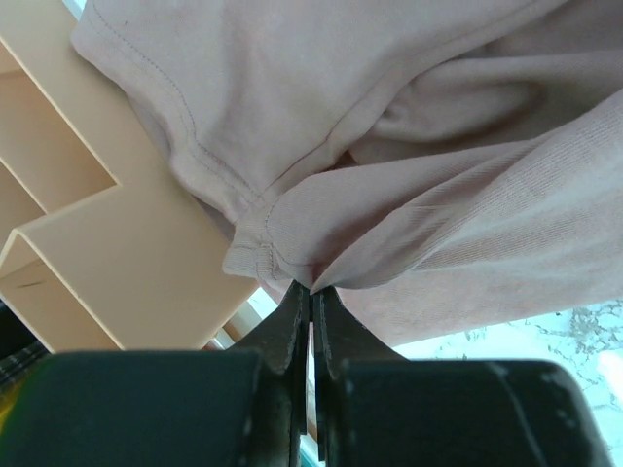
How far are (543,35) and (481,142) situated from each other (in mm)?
36

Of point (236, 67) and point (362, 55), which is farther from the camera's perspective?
point (236, 67)

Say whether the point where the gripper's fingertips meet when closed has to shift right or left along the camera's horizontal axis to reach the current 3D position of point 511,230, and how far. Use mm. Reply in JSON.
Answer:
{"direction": "right", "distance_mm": 62}

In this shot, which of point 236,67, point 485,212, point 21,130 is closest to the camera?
point 485,212

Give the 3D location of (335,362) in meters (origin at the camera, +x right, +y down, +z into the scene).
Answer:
(0.003, 0.023, 0.068)

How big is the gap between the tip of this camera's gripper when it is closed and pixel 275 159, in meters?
0.057

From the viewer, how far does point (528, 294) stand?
0.142 m

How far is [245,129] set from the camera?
16.7cm

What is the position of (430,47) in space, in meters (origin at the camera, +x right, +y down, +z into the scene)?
(0.037, -0.060, 0.122)

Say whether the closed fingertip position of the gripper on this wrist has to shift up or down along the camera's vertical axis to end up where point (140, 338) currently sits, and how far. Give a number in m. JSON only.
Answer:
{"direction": "down", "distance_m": 0.023}

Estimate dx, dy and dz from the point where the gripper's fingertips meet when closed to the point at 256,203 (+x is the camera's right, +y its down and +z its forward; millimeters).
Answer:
(-27, -33, 31)

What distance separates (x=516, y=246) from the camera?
122 millimetres

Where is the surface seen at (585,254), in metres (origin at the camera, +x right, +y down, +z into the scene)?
(0.088, 0.006, 0.123)

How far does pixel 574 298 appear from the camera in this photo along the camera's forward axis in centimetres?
13.9

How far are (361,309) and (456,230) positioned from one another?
0.064 meters

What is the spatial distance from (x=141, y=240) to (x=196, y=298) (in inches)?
1.41

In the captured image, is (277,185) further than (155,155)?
No

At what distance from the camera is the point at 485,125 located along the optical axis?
0.133 metres

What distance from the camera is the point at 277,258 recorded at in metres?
0.134

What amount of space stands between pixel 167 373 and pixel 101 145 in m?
0.175

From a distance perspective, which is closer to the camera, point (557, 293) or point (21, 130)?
point (557, 293)

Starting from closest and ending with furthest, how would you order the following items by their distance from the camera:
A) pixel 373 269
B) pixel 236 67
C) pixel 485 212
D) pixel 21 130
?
1. pixel 485 212
2. pixel 373 269
3. pixel 236 67
4. pixel 21 130

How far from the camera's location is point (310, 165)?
162 mm

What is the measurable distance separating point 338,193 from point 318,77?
0.051m

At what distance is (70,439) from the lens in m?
0.030

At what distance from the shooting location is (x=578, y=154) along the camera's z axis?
0.306ft
